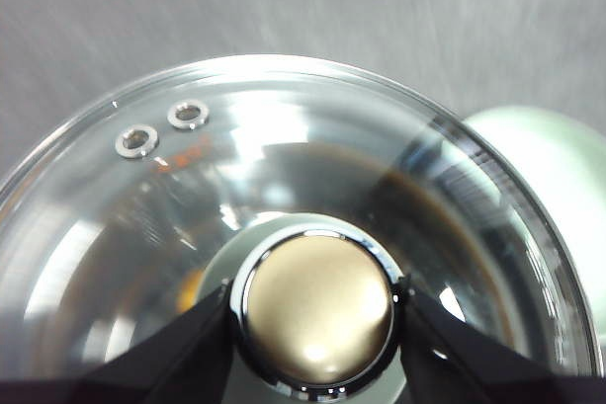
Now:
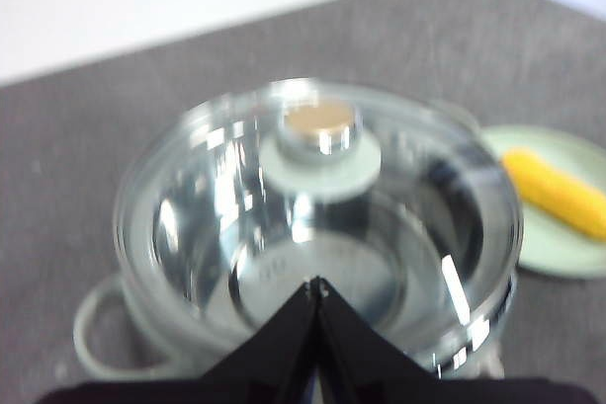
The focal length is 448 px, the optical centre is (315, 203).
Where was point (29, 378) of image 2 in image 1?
out of view
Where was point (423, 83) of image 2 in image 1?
[412, 15]
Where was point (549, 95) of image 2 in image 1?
[559, 47]
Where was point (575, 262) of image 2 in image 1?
hidden
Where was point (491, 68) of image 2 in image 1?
out of view
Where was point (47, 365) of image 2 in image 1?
out of view
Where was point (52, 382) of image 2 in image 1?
out of view
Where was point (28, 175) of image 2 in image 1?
out of view
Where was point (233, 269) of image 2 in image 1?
hidden
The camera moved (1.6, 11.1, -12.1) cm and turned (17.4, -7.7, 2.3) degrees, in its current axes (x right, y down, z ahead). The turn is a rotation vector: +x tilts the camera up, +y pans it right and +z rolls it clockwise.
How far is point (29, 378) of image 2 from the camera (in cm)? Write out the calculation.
Match in image 1: out of view, so can't triangulate
Depth ≈ 33.8 cm
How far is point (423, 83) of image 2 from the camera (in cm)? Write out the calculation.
Match in image 1: (412, 15)
Lens distortion: small
Corrected for the turn = (412, 15) rotated by (-17.4, 7.7, -2.3) degrees = (463, 153)
Shift in y = 153 - 83 = 70 px
Pixels from centre = 153 - 203 = -50 px
Depth = (focal length * move down - pixels from centre * move ahead) / shift = (448 * 11.1 - (-50) * (-12.1)) / 70 = (4972.8 - 605) / 70 = 4367.8 / 70 = 62.4 cm
